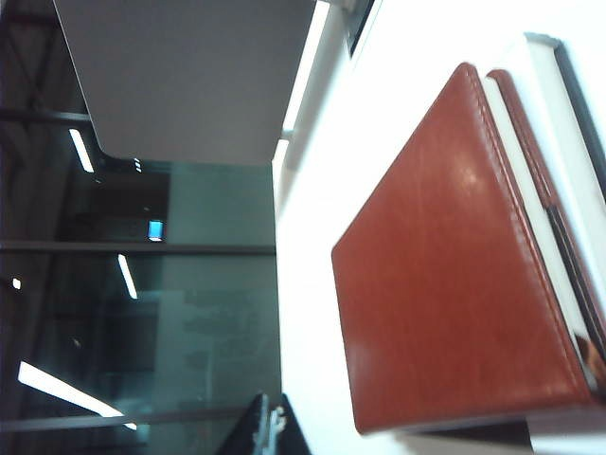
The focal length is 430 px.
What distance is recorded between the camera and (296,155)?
763 mm

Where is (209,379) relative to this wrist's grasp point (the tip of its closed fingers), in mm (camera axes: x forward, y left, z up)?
(2622, 612, -927)

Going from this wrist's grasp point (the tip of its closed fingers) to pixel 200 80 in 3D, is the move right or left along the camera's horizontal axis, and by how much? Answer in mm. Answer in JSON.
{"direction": "left", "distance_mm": 154}

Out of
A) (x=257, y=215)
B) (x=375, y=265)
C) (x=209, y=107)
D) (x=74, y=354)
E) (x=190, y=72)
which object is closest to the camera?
(x=375, y=265)

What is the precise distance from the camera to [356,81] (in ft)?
1.541

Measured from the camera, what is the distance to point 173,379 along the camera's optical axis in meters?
2.682

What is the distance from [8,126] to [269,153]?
3.228 m

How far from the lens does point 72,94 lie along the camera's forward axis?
3.392m

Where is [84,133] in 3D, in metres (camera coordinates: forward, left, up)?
(3.311, 1.711, 0.711)

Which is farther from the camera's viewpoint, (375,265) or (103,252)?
(103,252)

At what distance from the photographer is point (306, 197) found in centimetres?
68.2

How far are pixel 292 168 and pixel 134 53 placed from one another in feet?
1.050

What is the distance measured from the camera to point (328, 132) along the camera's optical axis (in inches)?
22.59

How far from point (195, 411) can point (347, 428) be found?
245.6cm

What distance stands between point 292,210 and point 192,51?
0.315 meters

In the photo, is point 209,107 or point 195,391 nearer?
point 209,107

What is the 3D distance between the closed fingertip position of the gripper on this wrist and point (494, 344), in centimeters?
11.0

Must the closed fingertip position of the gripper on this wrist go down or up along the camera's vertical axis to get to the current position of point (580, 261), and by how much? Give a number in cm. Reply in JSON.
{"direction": "up", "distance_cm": 2.5}

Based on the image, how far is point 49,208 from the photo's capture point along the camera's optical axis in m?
3.024

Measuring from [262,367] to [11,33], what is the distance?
310.4 centimetres

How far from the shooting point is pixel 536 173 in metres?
0.171

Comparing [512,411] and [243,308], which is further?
[243,308]

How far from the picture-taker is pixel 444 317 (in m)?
0.204

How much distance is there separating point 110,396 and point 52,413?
0.322 m

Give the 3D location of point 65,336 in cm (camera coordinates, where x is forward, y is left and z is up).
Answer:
(269.6, 151.1, -68.9)

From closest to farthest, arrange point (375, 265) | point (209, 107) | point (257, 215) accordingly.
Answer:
point (375, 265)
point (209, 107)
point (257, 215)

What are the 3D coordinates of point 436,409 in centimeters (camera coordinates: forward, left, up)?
(20.8, -6.2, -8.8)
